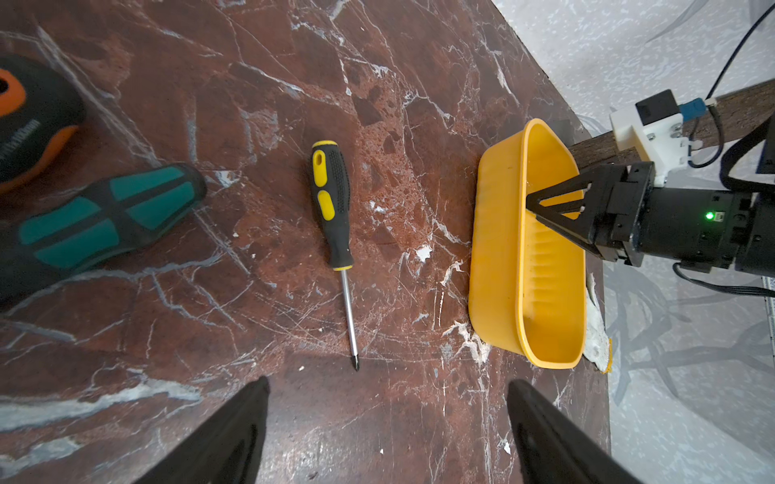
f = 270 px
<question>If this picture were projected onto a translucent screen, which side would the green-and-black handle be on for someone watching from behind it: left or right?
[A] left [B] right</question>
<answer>B</answer>
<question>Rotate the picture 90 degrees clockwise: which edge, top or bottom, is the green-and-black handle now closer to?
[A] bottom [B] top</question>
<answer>B</answer>
